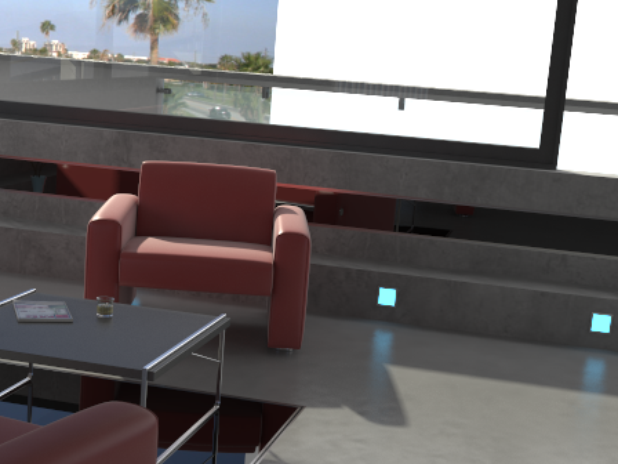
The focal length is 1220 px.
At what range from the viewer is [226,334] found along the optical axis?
6843 mm

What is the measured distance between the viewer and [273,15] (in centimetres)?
802

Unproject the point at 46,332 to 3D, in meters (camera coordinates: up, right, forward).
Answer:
(-0.40, -1.06, 4.89)

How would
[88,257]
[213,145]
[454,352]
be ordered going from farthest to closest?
[213,145]
[454,352]
[88,257]

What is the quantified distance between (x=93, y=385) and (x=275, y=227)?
153 centimetres

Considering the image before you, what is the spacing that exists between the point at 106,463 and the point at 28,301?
2.49 m

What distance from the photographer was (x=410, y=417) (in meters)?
5.58

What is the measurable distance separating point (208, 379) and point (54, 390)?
2.57 ft

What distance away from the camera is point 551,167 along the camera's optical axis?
768 centimetres

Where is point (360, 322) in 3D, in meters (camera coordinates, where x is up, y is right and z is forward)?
(-0.55, 0.31, 7.43)

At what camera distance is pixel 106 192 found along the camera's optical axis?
824 cm

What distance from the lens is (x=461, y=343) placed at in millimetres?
7108

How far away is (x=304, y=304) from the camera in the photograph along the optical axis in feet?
21.2

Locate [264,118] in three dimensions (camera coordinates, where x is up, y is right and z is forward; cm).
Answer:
(75, -30, 812)

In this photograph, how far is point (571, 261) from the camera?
300 inches

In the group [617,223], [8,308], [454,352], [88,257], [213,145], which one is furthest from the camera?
[213,145]

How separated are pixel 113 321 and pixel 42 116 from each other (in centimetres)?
359

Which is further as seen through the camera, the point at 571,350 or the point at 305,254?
the point at 571,350

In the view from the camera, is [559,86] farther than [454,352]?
Yes

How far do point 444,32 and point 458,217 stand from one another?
45.5 inches

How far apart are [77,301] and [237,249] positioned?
1.34 metres

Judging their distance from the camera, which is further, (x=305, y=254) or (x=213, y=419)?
(x=305, y=254)

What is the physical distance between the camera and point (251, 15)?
8.05 meters
